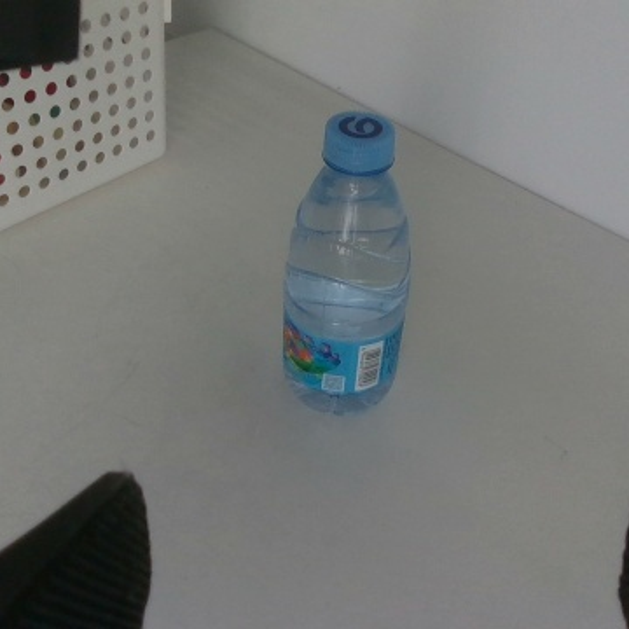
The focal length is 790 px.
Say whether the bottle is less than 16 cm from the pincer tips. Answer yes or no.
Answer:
no
